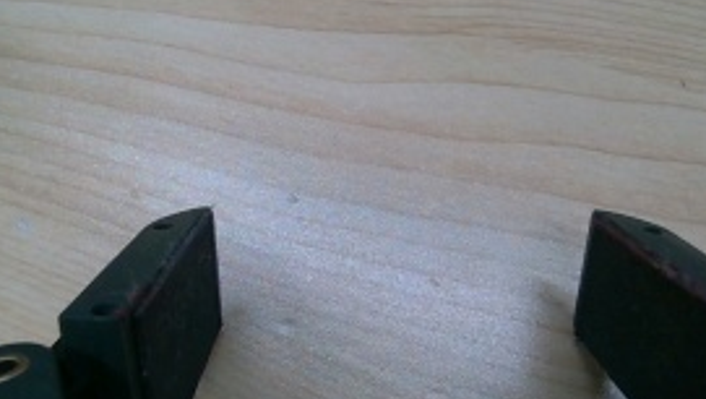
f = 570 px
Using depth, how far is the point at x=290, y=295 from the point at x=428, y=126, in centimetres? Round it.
roughly 5 centimetres

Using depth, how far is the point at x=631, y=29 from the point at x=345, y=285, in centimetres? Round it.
roughly 10 centimetres

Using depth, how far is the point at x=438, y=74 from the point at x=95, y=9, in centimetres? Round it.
roughly 9 centimetres

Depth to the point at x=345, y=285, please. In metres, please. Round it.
The point at x=345, y=285 sits about 0.11 metres away.

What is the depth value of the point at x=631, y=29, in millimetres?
Around 150 millimetres.

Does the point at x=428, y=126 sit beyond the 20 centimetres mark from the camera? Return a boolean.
False

